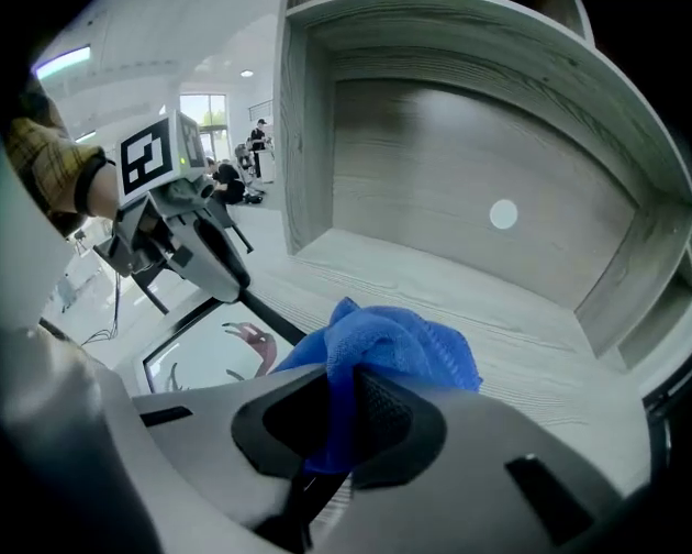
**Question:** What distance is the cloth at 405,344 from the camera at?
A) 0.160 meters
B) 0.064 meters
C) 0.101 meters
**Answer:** C) 0.101 meters

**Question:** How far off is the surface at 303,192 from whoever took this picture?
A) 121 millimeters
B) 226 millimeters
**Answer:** B) 226 millimeters

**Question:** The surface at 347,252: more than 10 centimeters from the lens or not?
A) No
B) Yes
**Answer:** B) Yes

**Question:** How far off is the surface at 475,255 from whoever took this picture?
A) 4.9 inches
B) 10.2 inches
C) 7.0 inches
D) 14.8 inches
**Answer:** B) 10.2 inches

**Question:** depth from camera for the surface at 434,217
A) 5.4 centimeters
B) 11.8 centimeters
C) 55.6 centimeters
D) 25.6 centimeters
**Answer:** D) 25.6 centimeters

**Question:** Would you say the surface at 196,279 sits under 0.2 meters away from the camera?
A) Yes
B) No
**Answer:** A) Yes

